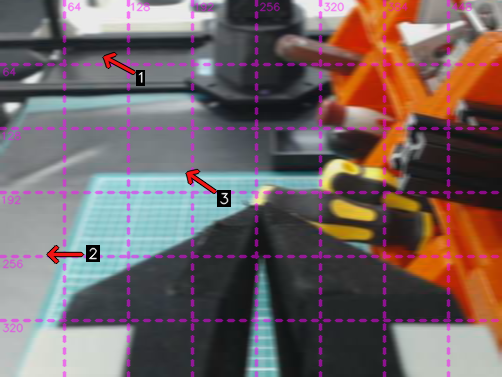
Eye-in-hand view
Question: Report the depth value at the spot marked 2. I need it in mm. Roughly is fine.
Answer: 524

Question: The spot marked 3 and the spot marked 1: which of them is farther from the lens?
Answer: spot marked 1

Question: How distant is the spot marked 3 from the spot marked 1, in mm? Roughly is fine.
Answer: 309

